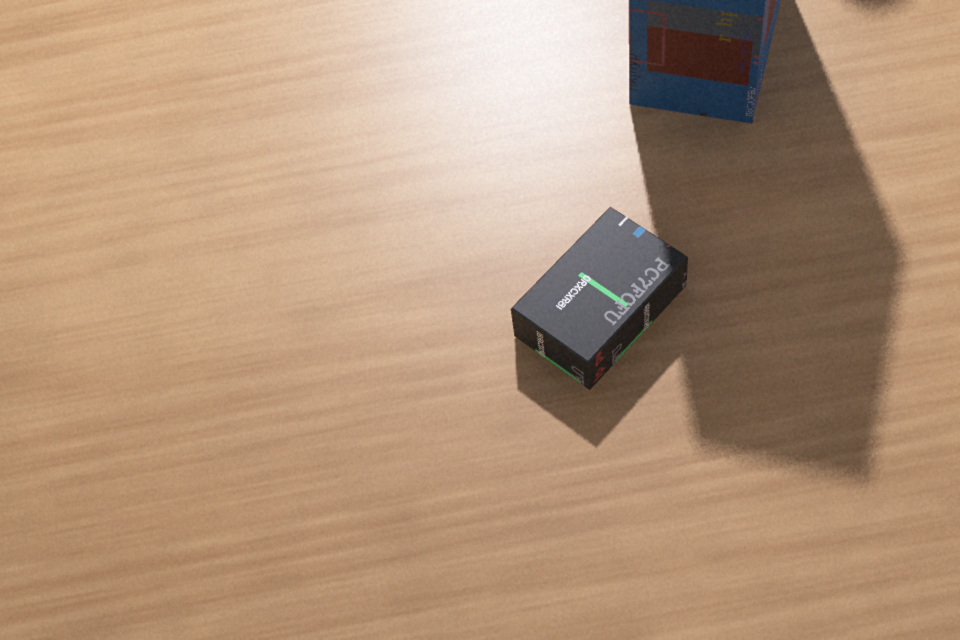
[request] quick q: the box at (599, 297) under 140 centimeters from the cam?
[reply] Yep.
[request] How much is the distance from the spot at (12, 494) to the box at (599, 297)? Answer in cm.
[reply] Somewhere around 28.3 centimeters.
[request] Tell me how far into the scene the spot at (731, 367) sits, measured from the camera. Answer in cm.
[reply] Its depth is about 69.3 centimeters.
